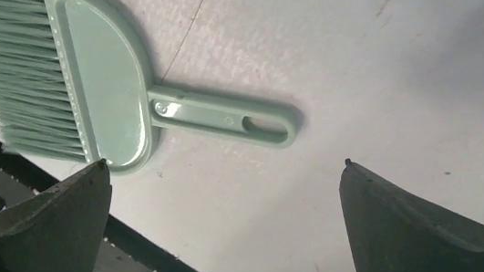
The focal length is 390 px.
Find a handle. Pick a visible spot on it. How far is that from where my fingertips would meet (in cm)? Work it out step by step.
Where the fingertips would meet: pixel (226, 169), depth ≈ 14.9 cm
Handle: pixel (250, 121), depth ≈ 20.9 cm
Ahead = object depth − fingertip depth = 20.9 − 14.9 = 6.0 cm
Right of the fingertips ≈ 1.2 cm
Down from the fingertips ≈ -1.8 cm
Distance = √(ahead² + right² + down²) = √(6.0² + 1.2² + (-1.8)²) = 6.4 cm
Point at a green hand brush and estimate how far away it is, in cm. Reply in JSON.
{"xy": [83, 106], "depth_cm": 24.0}
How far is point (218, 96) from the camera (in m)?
0.206
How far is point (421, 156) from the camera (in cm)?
18.5
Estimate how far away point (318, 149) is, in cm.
20.3
